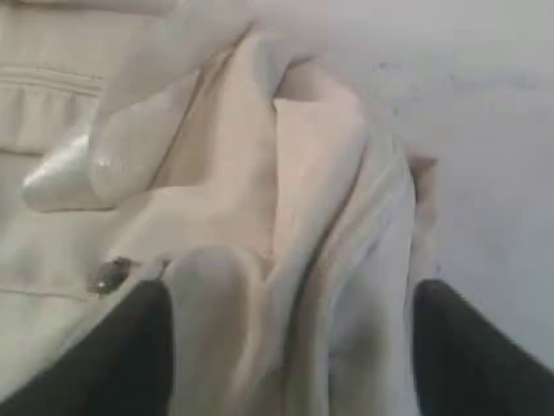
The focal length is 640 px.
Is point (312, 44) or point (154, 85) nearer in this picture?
point (154, 85)

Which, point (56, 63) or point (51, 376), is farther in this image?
point (56, 63)

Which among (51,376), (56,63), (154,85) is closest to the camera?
(51,376)

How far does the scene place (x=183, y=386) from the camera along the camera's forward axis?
0.508 feet

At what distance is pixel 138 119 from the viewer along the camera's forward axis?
244 millimetres

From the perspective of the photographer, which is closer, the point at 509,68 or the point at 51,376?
the point at 51,376

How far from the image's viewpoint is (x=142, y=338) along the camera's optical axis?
0.100m

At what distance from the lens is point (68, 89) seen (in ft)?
0.949

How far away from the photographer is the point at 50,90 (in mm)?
291

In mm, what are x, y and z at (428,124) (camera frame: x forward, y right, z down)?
(325, 77, -43)

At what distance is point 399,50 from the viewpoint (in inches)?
13.32

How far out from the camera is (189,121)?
0.253 m

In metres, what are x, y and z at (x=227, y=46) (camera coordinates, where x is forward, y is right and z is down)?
(0.267, -0.021, -0.068)

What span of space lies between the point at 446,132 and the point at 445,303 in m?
0.229

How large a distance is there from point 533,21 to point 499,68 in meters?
0.031

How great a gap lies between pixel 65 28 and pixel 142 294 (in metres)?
0.233

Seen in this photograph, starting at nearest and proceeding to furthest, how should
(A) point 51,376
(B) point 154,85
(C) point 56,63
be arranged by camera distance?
1. (A) point 51,376
2. (B) point 154,85
3. (C) point 56,63

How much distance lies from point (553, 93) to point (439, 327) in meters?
0.254

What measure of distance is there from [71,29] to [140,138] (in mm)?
97

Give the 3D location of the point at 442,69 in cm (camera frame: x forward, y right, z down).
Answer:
(33.0, 8.6, -7.2)

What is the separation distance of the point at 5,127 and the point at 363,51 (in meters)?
0.183

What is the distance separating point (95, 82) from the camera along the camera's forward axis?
288mm

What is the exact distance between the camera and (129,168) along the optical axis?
24.3cm
